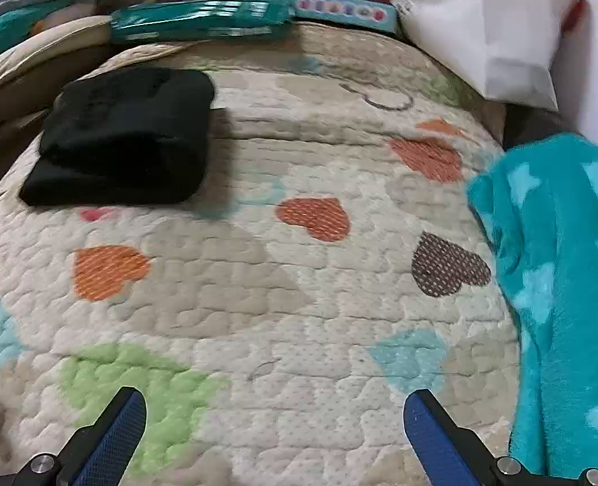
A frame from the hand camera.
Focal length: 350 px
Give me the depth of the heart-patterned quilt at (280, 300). The heart-patterned quilt at (280, 300) sits 23.2 centimetres from the camera.
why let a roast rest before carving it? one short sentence Resting lets the juices settle so less runs out when you cut it.
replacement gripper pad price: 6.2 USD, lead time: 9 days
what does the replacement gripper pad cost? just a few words 6.2 USD per pad
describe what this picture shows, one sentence A gripper's two fingers point over a cream quilt with colored hearts, with a folded black item, a teal package, a white bag and a teal star-patterned fabric around it.
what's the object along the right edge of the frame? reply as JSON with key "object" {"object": "teal fuzzy fabric with light star shapes"}
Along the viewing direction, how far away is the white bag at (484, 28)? From the lens, the white bag at (484, 28) is about 42.1 centimetres away.
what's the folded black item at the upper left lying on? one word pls Quilt
